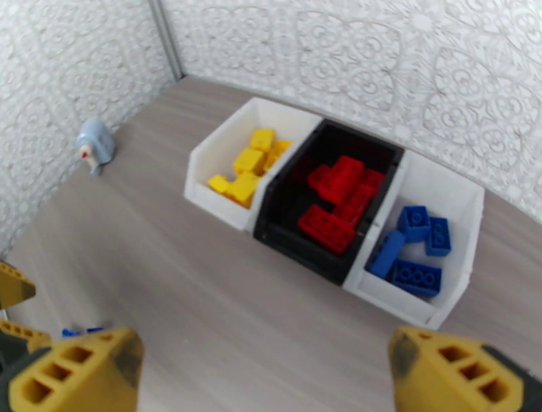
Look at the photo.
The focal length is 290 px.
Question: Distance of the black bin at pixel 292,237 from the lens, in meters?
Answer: The camera sees the black bin at pixel 292,237 at a depth of 0.31 meters.

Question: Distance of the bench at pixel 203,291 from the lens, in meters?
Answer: The camera sees the bench at pixel 203,291 at a depth of 0.33 meters.

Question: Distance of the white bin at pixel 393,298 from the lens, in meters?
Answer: The camera sees the white bin at pixel 393,298 at a depth of 0.26 meters.

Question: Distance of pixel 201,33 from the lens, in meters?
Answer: The camera sees pixel 201,33 at a depth of 0.56 meters.

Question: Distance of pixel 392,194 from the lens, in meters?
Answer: The camera sees pixel 392,194 at a depth of 0.29 meters.

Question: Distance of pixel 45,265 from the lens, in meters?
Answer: The camera sees pixel 45,265 at a depth of 0.38 meters.

